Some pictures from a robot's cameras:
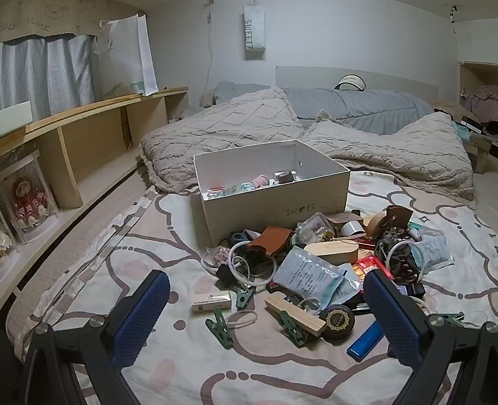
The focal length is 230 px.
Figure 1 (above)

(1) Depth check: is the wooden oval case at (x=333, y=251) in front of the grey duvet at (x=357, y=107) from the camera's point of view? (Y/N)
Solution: Y
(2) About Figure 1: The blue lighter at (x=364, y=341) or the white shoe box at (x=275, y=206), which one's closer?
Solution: blue lighter
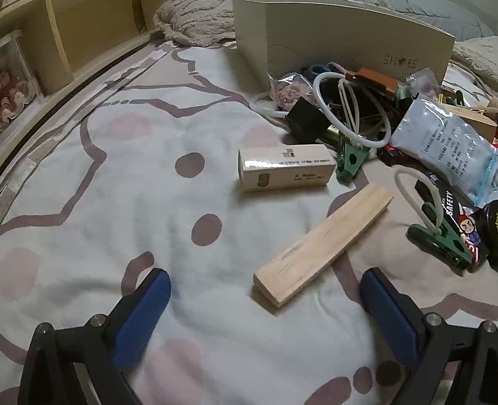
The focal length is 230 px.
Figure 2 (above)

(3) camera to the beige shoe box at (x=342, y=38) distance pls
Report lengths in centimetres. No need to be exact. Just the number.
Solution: 19
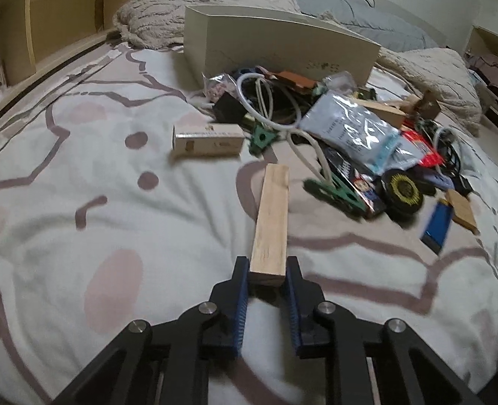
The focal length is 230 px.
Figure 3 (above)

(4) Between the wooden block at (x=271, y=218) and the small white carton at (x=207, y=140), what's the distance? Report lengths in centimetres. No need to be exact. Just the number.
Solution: 8
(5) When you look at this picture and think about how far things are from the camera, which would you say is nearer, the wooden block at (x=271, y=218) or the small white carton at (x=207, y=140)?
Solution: wooden block
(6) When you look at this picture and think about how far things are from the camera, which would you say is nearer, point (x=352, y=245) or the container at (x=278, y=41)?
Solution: point (x=352, y=245)
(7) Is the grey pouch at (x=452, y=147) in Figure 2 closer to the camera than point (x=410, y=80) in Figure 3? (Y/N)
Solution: Y
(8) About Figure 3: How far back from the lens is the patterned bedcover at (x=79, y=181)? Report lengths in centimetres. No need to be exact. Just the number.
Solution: 13
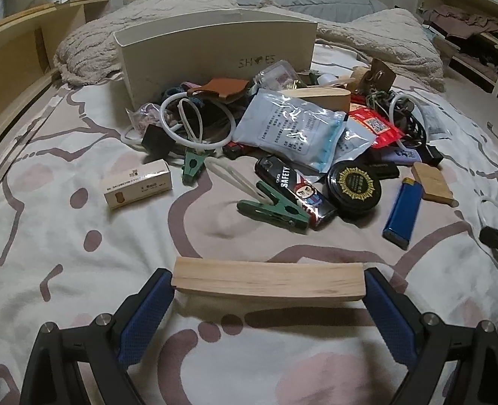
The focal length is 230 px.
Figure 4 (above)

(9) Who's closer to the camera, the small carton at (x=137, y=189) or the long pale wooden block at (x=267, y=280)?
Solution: long pale wooden block
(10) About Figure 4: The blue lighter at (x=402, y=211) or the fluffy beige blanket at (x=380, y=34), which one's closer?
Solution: blue lighter
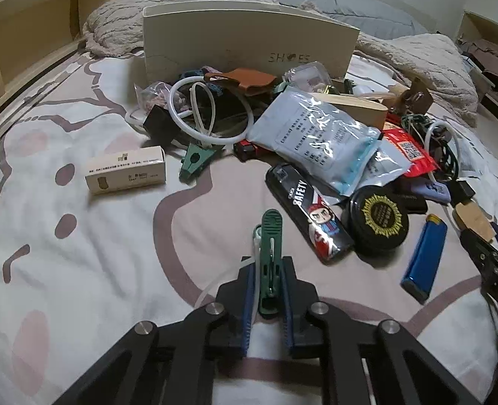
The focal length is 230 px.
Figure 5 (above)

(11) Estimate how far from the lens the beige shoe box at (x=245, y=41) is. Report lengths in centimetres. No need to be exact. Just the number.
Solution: 22
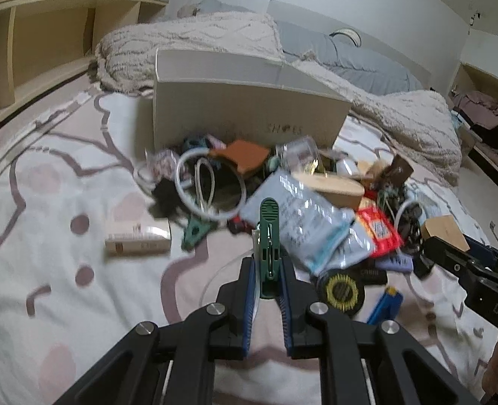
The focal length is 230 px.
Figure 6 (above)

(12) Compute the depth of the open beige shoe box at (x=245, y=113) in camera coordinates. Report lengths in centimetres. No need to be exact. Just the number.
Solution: 28
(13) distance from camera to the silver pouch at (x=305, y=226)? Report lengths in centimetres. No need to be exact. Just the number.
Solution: 21
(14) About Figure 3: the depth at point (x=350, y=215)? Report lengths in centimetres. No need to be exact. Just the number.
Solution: 16
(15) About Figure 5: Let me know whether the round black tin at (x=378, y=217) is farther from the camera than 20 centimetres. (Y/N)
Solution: N
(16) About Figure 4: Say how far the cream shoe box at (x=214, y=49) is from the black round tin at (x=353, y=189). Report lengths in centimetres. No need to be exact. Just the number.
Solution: 24
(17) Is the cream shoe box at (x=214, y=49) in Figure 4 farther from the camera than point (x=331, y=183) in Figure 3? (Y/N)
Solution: Y
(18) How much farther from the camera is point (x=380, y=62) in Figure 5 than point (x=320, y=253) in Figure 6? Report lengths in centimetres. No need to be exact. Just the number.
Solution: 24
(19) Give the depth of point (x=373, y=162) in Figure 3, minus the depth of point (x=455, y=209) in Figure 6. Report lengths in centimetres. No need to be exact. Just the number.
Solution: -18
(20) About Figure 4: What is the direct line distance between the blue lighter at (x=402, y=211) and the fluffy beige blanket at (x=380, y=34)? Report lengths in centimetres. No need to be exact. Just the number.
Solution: 66
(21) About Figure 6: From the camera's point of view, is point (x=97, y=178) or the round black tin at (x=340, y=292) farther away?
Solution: point (x=97, y=178)
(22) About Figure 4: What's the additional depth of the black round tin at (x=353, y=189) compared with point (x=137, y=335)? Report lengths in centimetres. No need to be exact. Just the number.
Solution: 9
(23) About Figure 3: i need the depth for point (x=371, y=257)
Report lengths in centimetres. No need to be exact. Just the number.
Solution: 13
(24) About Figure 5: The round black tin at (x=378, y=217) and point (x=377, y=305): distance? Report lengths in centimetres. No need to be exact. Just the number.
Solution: 6
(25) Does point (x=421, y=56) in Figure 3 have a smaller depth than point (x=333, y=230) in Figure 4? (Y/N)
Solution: N
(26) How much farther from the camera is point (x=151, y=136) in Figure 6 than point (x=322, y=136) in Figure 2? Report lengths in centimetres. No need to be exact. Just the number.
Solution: 14
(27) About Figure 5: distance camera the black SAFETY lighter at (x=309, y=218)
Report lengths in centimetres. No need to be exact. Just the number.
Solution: 14
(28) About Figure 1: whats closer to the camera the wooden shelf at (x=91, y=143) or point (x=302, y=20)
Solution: wooden shelf at (x=91, y=143)
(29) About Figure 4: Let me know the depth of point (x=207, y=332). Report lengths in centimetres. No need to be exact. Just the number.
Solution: 11
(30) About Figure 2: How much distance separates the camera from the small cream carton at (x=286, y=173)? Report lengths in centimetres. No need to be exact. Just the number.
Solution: 13
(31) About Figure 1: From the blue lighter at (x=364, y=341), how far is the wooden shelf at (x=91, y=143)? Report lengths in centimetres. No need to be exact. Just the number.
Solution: 114
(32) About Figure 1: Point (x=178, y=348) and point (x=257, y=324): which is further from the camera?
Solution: point (x=257, y=324)
